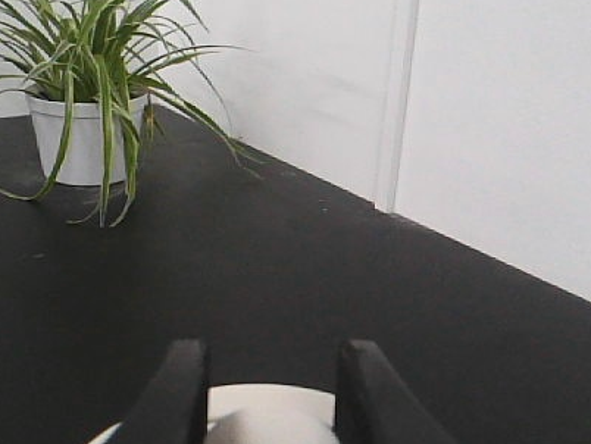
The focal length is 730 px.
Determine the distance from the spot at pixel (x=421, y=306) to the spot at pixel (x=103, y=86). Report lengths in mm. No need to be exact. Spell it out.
Five hundred fourteen millimetres.
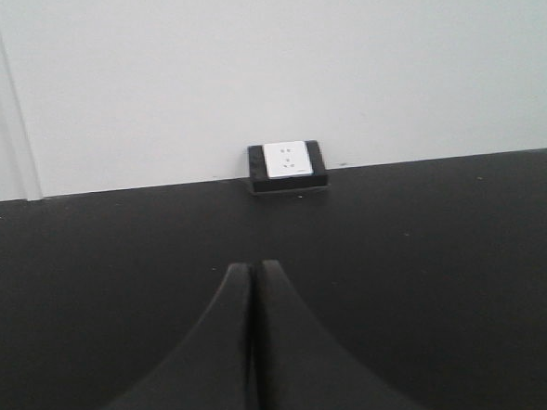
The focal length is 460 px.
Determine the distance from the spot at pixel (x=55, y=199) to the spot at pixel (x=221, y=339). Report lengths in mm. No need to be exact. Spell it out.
Nine hundred five millimetres.
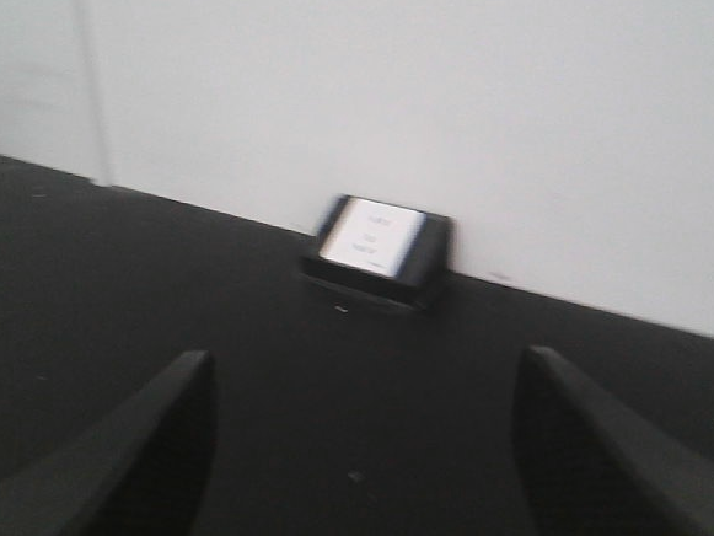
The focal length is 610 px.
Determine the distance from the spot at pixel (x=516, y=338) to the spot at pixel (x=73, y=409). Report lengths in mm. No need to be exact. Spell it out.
Three hundred ninety-five millimetres.
